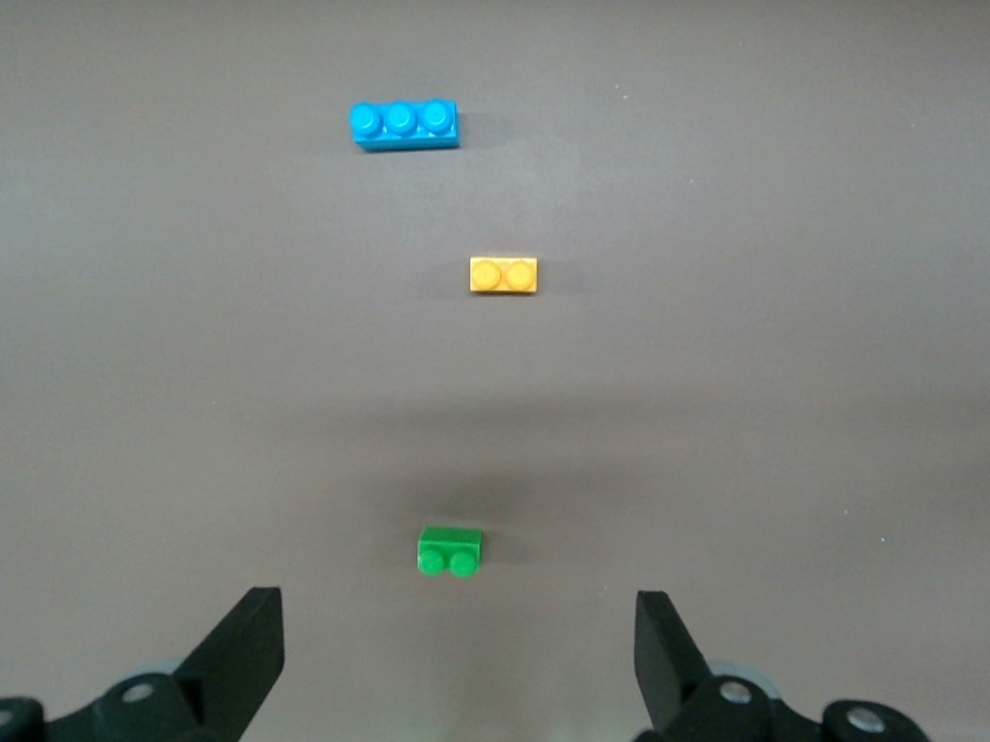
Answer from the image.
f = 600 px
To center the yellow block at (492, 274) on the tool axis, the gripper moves 0.1 inches to the right and 4.8 inches up.
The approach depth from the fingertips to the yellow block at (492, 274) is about 15.8 inches.
